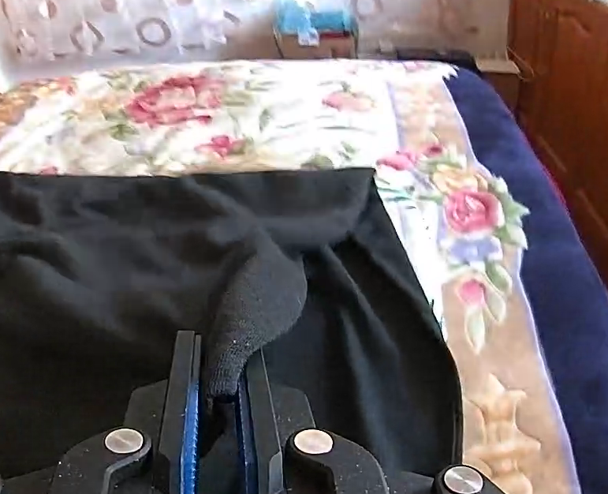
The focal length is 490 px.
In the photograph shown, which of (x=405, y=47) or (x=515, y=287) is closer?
(x=515, y=287)

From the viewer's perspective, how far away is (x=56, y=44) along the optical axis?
1981 mm

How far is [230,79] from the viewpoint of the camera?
1.284 metres

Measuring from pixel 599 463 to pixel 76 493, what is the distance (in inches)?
22.46

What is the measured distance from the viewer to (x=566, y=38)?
1.439 metres

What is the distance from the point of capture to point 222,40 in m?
1.996

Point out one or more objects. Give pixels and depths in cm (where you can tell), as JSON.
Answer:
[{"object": "floral blanket", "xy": [219, 111], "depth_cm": 112.6}, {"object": "black garment", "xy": [31, 316]}]

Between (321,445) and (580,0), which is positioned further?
(580,0)

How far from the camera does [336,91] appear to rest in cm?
118.7

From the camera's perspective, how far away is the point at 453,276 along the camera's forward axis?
668 millimetres

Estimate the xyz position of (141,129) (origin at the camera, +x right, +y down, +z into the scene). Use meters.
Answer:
(-0.373, -0.274, 1.079)

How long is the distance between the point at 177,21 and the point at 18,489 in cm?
218.9

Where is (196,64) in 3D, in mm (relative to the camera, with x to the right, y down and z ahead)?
(-310, -546, 1381)

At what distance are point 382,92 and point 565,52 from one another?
852mm

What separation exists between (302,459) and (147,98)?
129.1 centimetres

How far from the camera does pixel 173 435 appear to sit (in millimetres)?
76

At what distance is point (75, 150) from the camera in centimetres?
102.1

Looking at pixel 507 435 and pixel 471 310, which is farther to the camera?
pixel 471 310
